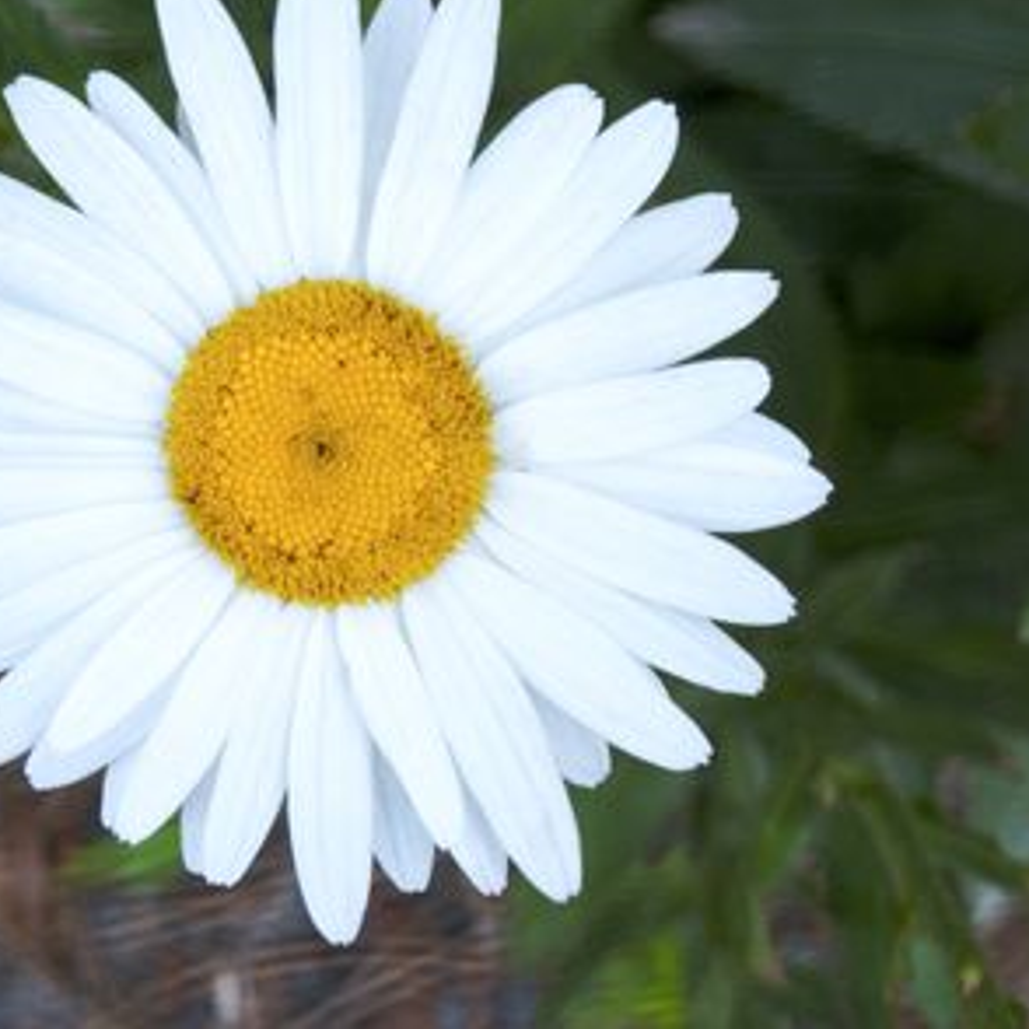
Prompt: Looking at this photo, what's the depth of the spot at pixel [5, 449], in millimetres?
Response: 336

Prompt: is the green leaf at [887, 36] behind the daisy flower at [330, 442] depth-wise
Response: Yes.

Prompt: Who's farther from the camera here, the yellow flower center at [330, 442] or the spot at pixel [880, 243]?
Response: spot at pixel [880, 243]

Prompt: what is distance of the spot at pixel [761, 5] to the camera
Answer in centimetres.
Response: 41.2

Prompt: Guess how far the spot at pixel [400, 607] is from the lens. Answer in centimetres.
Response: 34.1

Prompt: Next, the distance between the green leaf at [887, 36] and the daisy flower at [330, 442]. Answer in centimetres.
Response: 11.0

